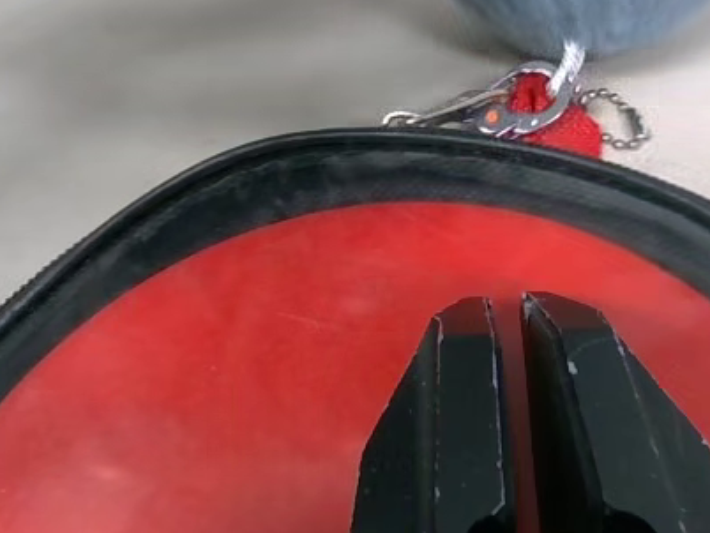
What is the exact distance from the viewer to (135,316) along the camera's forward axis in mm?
122

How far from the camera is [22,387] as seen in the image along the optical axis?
11.9cm

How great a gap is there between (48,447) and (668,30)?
0.14 metres

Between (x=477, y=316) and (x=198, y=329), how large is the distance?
50 mm

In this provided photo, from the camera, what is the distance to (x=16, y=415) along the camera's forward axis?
0.12m

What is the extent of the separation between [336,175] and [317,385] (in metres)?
0.04

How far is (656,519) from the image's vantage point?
57 mm

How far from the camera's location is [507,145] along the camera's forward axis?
12.3cm

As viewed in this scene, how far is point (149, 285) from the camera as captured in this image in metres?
0.12

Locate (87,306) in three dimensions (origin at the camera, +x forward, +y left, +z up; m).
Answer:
(0.124, 0.045, -0.007)

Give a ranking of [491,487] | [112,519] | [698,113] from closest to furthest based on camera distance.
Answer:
[491,487] → [112,519] → [698,113]

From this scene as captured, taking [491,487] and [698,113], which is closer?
[491,487]

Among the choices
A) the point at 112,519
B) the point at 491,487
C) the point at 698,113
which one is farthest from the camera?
the point at 698,113

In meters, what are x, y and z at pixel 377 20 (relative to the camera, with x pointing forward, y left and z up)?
(0.178, -0.006, 0.064)

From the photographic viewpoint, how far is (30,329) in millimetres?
124

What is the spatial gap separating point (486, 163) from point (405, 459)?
2.80 inches

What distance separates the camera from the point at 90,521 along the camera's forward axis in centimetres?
10.4

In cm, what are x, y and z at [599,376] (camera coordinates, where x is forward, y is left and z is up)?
(7.1, -2.6, -1.2)

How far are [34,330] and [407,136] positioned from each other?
0.238ft

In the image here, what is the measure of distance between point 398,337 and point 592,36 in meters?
0.08

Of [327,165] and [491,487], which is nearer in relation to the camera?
[491,487]

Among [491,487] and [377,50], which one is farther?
[377,50]

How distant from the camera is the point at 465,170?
0.12 meters
